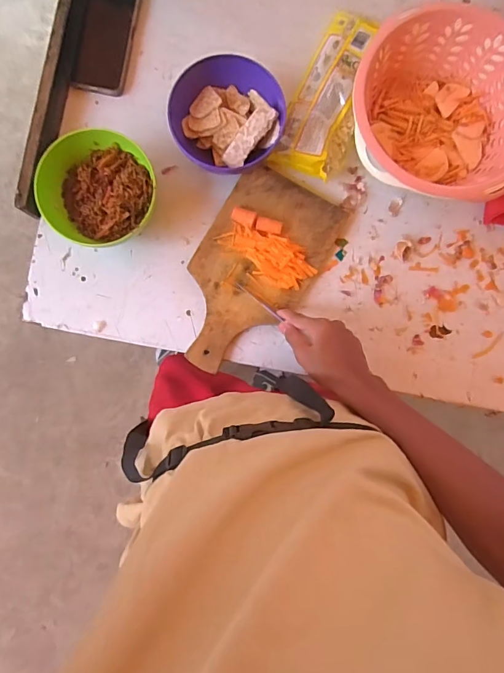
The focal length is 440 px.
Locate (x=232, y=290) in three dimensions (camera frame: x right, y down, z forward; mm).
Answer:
(-28, -65, 621)

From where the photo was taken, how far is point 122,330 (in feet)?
2.08

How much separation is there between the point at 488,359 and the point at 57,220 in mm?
625

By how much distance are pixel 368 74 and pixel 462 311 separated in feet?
1.14

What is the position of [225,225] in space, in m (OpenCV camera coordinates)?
(-0.037, -0.158, 0.620)

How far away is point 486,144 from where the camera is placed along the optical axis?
0.62 metres

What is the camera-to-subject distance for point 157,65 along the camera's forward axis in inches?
25.40

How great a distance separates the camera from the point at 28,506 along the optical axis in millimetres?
1380

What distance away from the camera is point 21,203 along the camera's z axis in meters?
0.59

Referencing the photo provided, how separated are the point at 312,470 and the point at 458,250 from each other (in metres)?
0.46

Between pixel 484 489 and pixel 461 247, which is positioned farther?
pixel 461 247

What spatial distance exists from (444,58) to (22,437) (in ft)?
4.78

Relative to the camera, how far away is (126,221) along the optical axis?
0.59m

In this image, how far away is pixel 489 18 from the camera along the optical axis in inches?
21.95

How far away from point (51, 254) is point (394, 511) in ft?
1.84

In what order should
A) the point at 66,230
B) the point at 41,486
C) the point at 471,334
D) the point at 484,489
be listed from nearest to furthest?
1. the point at 484,489
2. the point at 66,230
3. the point at 471,334
4. the point at 41,486

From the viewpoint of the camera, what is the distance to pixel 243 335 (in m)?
0.63

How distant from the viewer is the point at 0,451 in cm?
137.8

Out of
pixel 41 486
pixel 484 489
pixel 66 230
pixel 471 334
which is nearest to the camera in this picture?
pixel 484 489

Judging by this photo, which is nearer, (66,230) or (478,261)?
(66,230)

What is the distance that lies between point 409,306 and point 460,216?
6.05 inches

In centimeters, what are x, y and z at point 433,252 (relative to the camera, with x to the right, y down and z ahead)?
(26.6, -12.3, 63.9)

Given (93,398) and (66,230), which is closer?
(66,230)
